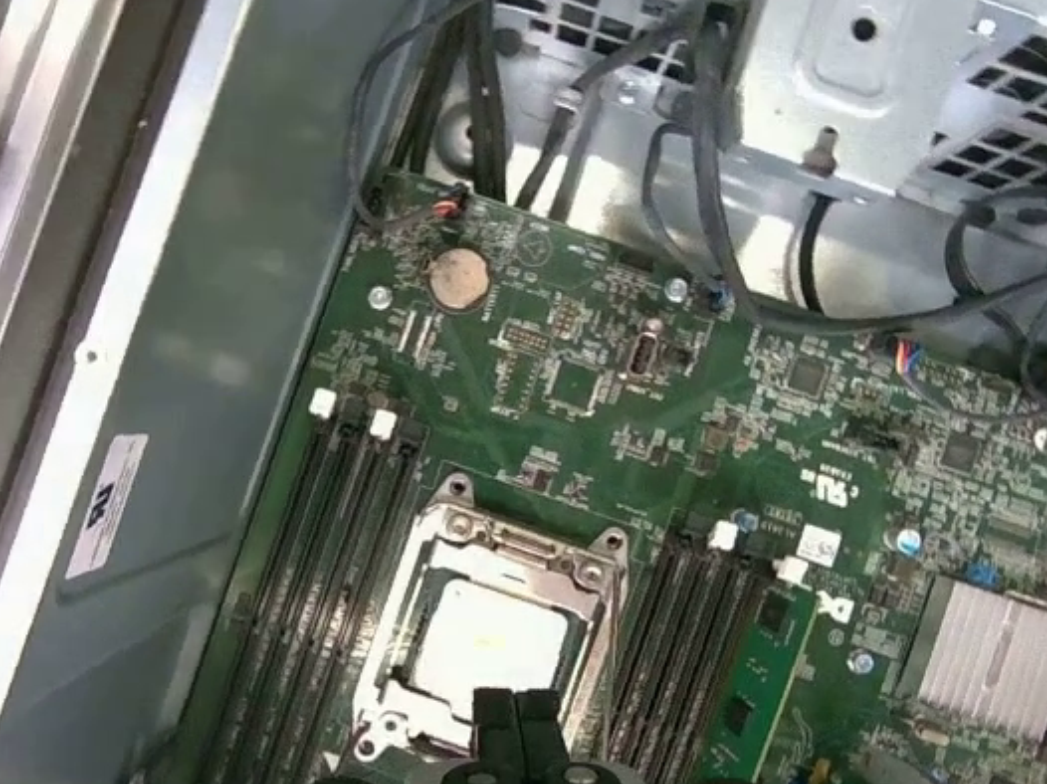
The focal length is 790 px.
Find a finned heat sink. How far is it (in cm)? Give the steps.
Pixel: (994, 657)
Edges: (977, 722), (1017, 601)
Size in pixels = sqrt((1017 - 977)^2 + (722 - 601)^2) = 127 px
Real size ≈ 4.2 cm
Distance from the camera = focal length * real size / size in pixels = 790 * 4.2 / 127 = 26.1 cm
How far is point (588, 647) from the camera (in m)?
0.264
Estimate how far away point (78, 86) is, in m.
0.298
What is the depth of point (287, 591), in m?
0.266
